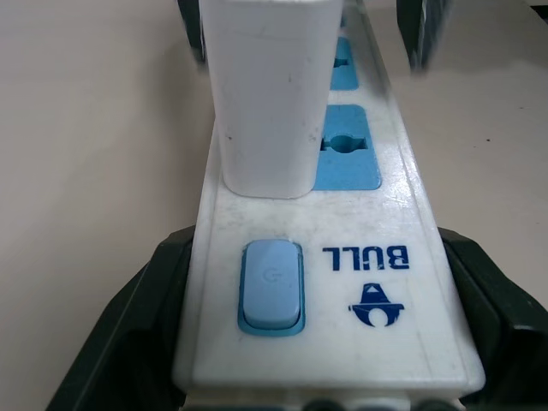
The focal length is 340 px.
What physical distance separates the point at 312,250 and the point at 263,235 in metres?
0.011

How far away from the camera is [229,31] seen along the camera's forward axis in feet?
0.181

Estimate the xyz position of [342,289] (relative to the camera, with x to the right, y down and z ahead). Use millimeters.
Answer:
(14, 17, 69)

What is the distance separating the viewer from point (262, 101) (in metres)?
0.063

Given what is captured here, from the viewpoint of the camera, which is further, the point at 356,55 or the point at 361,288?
the point at 356,55

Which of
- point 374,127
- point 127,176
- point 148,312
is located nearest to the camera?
point 148,312

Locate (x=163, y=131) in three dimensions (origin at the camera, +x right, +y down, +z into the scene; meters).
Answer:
(-0.052, -0.035, 0.158)

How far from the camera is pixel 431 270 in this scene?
7.1 cm

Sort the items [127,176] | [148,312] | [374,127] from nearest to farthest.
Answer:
[148,312], [374,127], [127,176]

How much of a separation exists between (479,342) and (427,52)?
0.221 ft

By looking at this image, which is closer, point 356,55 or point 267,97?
point 267,97

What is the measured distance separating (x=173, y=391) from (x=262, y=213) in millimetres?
40

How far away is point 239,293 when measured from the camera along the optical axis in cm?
6.8

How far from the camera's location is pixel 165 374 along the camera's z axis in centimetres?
6.2

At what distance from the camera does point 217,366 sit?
61mm

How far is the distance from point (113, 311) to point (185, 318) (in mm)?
13

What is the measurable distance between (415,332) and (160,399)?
49 mm

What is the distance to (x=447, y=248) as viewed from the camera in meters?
0.076

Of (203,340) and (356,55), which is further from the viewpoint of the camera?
(356,55)

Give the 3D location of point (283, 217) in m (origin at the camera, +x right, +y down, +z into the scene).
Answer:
(0.002, 0.003, 0.078)

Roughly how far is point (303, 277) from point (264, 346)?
0.016 metres

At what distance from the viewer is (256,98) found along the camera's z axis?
6.2 cm

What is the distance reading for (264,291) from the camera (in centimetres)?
6.6
